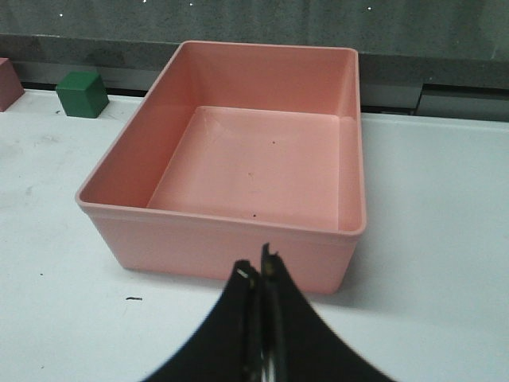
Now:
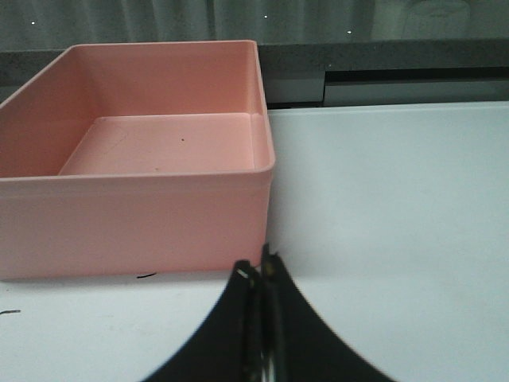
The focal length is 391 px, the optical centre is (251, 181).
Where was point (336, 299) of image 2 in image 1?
[400, 339]
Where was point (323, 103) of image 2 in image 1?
[416, 111]
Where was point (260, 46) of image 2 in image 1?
[361, 54]
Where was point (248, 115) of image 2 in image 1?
[339, 118]
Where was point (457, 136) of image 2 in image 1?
out of view
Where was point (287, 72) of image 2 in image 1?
[384, 80]
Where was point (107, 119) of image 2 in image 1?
[207, 109]
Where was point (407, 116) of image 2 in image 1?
[505, 139]
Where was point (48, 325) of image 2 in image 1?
[163, 316]
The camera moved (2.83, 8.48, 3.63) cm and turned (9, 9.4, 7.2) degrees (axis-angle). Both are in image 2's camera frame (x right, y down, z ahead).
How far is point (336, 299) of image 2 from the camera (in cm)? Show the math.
In image 1: (400, 339)
Lens distortion: small
Corrected for the turn = (400, 339) rotated by (-9, -9.4, -7.2) degrees = (361, 388)
Shift in y = 388 - 299 = 89 px
Pixels from centre = 388 - 181 = 207 px
Depth = (focal length * move down - pixels from centre * move ahead) / shift = (391 * 8.48 - 207 * 3.63) / 89 = (3315.68 - 751.41) / 89 = 2564.27 / 89 = 28.8 cm
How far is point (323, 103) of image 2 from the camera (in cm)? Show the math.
In image 1: (416, 111)
Lens distortion: small
Corrected for the turn = (416, 111) rotated by (-9, -9.4, -7.2) degrees = (337, 160)
Shift in y = 160 - 103 = 57 px
Pixels from centre = 160 - 181 = -21 px
Depth = (focal length * move down - pixels from centre * move ahead) / shift = (391 * 8.48 - (-21) * 3.63) / 57 = (3315.68 - (-76.23)) / 57 = 3391.91 / 57 = 59.5 cm
